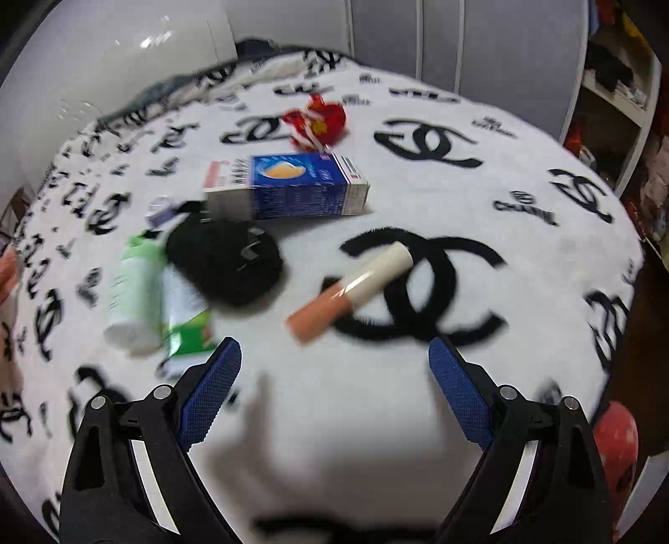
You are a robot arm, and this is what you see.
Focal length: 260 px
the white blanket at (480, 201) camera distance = 18.6 centimetres.
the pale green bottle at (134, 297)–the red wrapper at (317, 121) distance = 22.8 centimetres.
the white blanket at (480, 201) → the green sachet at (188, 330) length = 24.5 centimetres.
